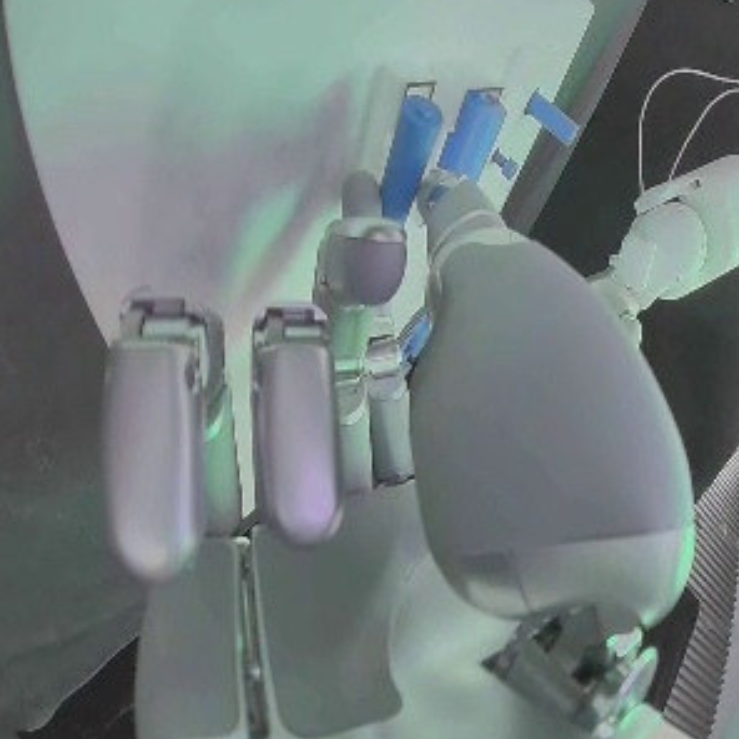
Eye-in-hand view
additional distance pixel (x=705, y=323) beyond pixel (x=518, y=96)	460 millimeters
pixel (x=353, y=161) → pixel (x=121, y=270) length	91 millimeters
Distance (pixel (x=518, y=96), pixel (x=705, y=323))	964 millimeters
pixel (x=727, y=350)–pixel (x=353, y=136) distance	1157 millimeters
